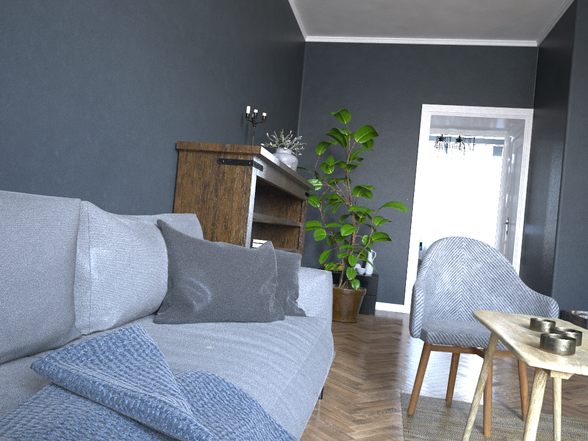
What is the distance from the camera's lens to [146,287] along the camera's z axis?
1587 mm

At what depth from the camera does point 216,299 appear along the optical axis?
1.68m

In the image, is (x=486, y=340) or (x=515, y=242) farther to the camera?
(x=515, y=242)

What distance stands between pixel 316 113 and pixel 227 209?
345cm

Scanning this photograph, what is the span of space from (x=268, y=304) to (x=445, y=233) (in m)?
8.56

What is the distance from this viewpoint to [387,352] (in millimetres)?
3457

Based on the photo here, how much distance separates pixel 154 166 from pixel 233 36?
139 cm

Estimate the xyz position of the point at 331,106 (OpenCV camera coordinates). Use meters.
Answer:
(0.42, -1.38, 5.76)

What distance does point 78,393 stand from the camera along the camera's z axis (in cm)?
80

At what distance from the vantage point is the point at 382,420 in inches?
84.4

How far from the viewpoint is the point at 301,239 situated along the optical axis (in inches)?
170

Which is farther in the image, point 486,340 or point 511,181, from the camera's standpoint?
point 511,181

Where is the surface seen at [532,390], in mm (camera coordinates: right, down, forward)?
(536, 365, 1146)

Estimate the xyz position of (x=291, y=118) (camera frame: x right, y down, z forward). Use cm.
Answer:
(-3, -118, 545)

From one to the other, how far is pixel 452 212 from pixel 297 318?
8.45 m

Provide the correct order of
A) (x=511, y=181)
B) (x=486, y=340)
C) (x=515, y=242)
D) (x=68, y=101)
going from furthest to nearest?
(x=511, y=181) > (x=515, y=242) > (x=486, y=340) > (x=68, y=101)

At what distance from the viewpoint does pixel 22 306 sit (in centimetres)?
105

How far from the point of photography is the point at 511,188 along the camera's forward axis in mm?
6075

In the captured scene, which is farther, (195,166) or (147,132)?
(195,166)

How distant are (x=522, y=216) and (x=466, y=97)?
4.60 feet

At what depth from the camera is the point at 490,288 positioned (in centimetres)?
245

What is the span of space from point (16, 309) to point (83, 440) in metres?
0.46

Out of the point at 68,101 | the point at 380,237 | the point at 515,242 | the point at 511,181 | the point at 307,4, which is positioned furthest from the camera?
the point at 511,181
